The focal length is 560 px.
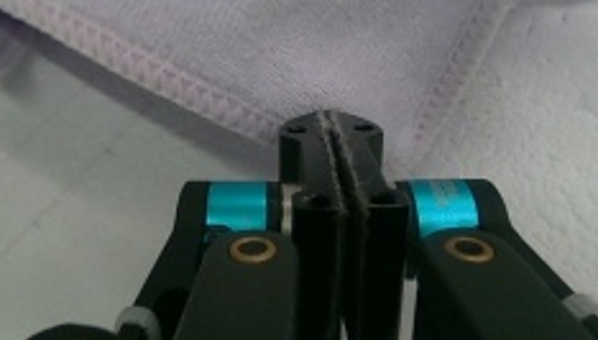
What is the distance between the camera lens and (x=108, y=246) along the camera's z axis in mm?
122

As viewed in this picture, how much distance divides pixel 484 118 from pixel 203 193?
0.251ft

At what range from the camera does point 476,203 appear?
3.32 inches

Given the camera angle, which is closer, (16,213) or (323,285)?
(323,285)

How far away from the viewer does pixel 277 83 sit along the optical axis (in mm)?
115

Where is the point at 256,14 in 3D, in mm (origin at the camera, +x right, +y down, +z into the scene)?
(-10, -36, 125)

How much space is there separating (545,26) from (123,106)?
112 millimetres

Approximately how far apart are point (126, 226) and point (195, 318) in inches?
2.79

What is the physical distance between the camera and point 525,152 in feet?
0.42

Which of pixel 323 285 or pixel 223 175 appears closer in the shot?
pixel 323 285

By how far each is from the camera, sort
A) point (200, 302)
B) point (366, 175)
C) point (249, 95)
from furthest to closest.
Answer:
point (249, 95) > point (366, 175) > point (200, 302)

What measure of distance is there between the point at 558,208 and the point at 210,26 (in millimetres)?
86

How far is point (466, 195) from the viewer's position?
0.280ft

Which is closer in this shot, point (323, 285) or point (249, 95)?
point (323, 285)

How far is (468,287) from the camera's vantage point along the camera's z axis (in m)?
0.07

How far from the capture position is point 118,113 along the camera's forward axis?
0.458 feet

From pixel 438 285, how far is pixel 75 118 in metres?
0.11

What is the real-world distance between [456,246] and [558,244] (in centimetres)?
5.6

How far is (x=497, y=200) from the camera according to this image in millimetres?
85

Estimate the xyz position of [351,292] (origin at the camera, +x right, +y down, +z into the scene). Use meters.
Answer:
(0.008, 0.018, 0.083)

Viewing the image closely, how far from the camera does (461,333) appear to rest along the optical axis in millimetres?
62

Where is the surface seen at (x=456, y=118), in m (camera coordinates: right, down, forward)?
(0.037, -0.012, 0.134)

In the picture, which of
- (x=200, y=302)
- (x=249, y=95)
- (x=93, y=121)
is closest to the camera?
(x=200, y=302)
